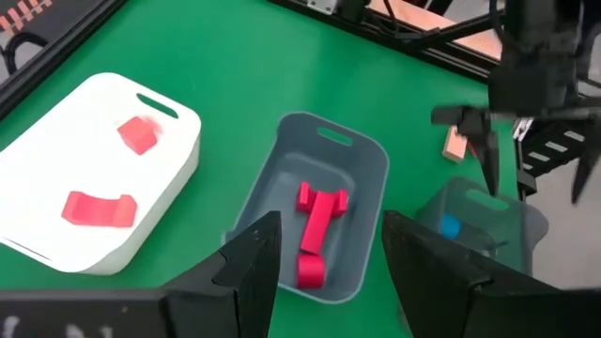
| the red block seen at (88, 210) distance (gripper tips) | 321mm |
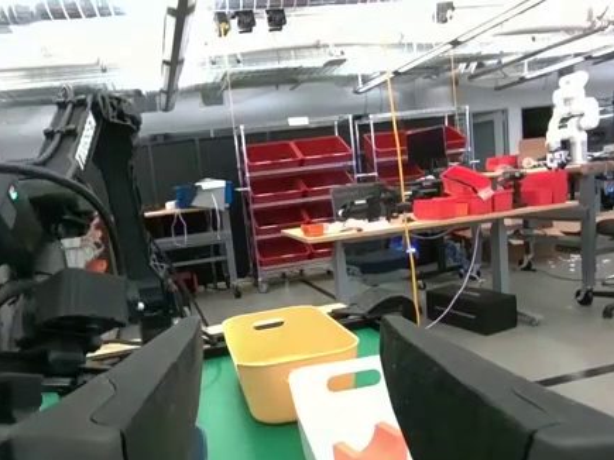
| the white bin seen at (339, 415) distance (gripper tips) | 350mm |
